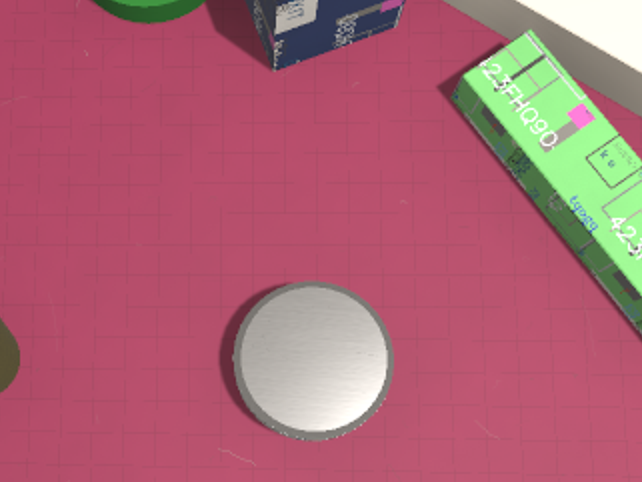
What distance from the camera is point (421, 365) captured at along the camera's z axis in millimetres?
617

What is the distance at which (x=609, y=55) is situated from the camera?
0.615 metres

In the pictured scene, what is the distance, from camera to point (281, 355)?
0.578 metres

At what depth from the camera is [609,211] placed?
604 mm
